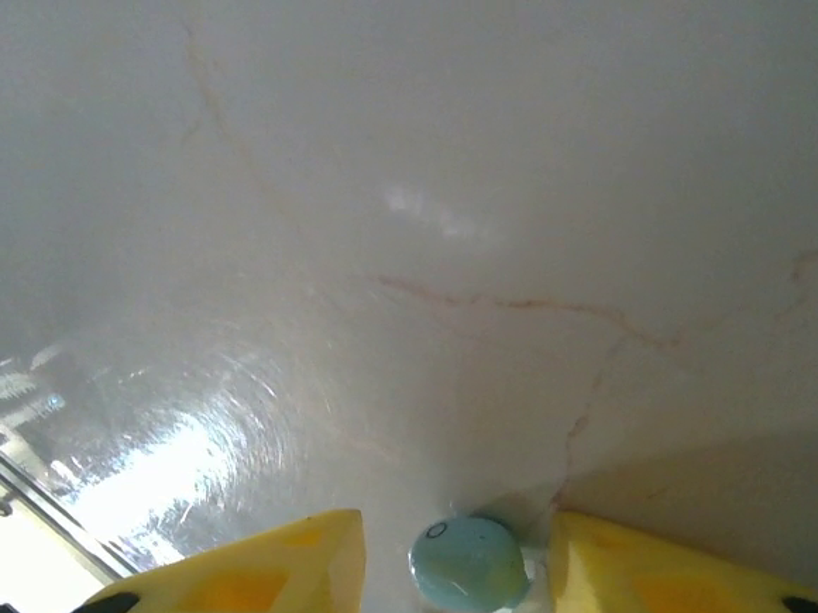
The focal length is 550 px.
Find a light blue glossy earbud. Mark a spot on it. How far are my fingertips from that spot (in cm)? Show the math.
Where the fingertips would meet: pixel (456, 536), depth ≈ 9.4 cm
Light blue glossy earbud: pixel (466, 560), depth ≈ 9.1 cm
Forward = object depth - fingertip depth = 9.1 - 9.4 = -0.3 cm
Right of the fingertips ≈ 0.2 cm
Down from the fingertips ≈ 0.3 cm
Distance = √(forward² + right² + down²) = √((-0.3)² + 0.2² + 0.3²) = 0.5 cm
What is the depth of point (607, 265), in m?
0.064
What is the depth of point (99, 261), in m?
0.127
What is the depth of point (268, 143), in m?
0.081
